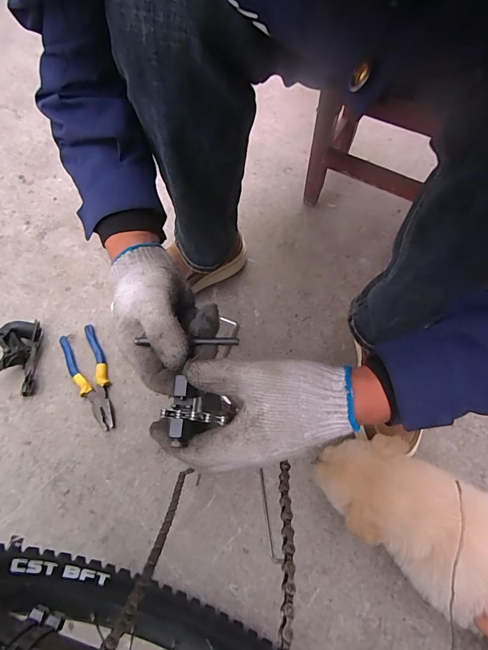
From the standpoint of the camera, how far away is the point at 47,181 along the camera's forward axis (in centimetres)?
81.1

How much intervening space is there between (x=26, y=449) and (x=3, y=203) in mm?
550

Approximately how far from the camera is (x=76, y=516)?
53.5 centimetres

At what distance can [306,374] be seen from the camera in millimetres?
289

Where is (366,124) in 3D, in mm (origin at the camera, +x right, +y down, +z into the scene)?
(269, -444, 827)

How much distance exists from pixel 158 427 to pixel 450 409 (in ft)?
0.744

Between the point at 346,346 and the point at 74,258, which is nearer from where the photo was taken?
the point at 346,346

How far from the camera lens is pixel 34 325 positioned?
637 millimetres

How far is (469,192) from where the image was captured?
265 mm

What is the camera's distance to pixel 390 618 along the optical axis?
19.21 inches

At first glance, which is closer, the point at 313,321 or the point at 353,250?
the point at 313,321

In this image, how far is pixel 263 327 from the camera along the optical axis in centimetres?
66.4

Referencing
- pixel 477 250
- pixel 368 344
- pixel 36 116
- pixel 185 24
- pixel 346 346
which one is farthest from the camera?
pixel 36 116

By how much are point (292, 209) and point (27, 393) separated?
0.618 m

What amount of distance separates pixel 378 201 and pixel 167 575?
0.780 meters

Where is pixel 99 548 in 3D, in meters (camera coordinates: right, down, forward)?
(-0.214, 0.330, 0.521)

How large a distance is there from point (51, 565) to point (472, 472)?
1.930ft

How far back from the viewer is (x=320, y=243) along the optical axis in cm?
73.9

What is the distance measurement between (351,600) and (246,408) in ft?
1.309

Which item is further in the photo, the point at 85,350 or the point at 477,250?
the point at 85,350

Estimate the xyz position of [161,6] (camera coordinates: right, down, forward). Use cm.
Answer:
(-5.5, -21.2, 24.0)

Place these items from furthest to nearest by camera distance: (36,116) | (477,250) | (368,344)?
(36,116) > (368,344) > (477,250)

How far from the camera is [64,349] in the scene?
2.105 ft
